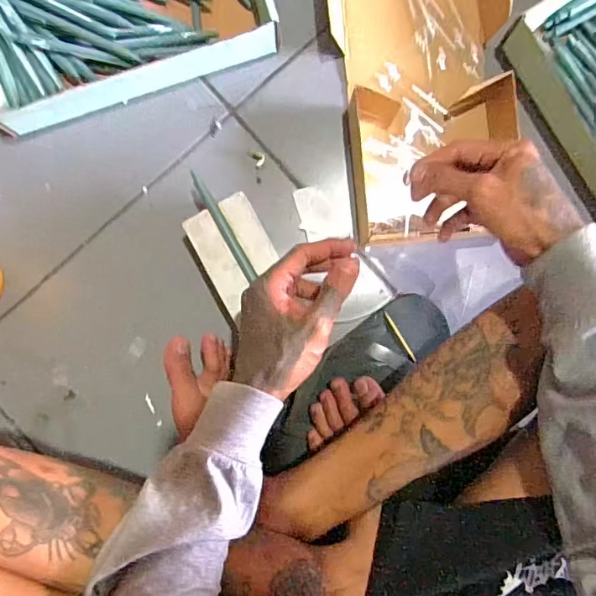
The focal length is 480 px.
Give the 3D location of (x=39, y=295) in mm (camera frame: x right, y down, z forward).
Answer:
(-280, -2, 524)

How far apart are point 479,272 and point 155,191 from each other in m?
0.361

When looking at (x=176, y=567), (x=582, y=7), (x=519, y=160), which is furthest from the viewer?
(x=582, y=7)

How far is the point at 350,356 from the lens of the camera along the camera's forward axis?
1.634 ft

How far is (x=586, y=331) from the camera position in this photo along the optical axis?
12.17 inches

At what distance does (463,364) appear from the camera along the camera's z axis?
39.8 cm

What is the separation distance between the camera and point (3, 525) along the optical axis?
302 millimetres

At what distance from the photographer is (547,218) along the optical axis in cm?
32.3

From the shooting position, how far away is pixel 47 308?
20.61 inches

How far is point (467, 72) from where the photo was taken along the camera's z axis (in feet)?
1.728

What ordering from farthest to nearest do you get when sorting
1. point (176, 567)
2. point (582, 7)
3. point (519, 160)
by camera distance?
1. point (582, 7)
2. point (519, 160)
3. point (176, 567)

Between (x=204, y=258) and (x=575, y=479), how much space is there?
36.9cm

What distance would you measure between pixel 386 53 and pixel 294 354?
1.208 feet

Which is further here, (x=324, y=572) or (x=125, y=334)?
(x=125, y=334)

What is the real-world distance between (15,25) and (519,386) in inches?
23.04

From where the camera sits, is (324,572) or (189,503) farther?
(324,572)

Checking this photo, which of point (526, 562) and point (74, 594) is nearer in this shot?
point (74, 594)

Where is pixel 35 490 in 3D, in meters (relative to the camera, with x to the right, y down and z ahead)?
(-0.181, 0.133, 0.325)

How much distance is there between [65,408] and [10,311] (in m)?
0.120

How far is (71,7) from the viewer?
0.503 meters

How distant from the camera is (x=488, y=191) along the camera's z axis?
0.339 m

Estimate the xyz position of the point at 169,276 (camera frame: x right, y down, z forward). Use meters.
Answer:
(-0.141, -0.023, 0.528)

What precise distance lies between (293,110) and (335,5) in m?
0.118
